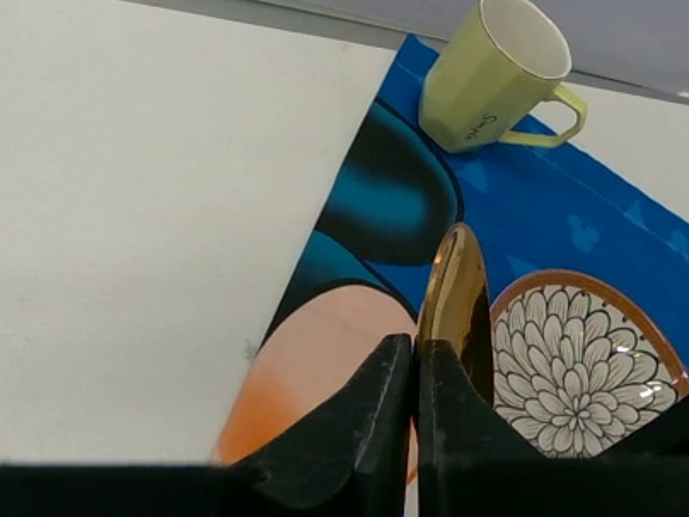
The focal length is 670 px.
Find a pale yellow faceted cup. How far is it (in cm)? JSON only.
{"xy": [505, 62], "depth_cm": 45.0}
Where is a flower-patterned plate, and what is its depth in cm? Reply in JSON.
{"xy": [589, 369], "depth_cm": 49.9}
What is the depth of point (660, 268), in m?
0.617
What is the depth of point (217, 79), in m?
0.453
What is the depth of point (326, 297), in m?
0.415
